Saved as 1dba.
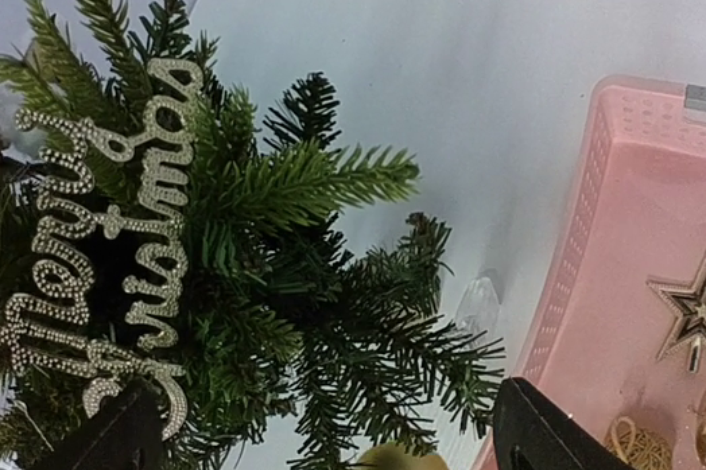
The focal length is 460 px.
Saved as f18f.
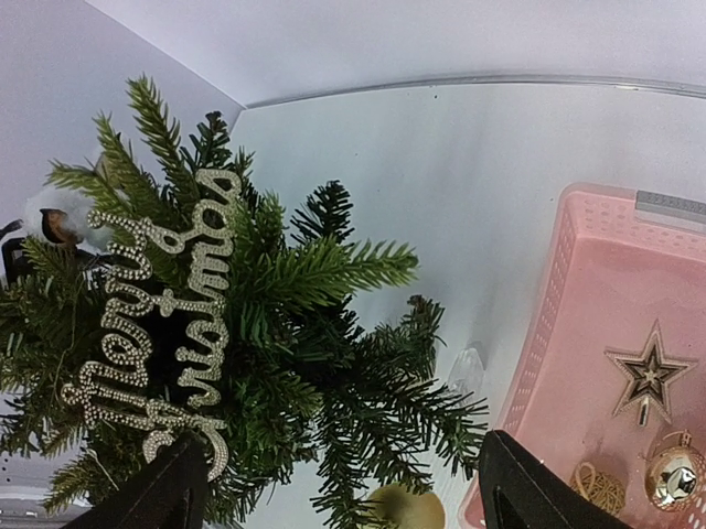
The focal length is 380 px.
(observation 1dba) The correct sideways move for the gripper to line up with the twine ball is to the right.
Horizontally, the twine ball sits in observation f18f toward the right.
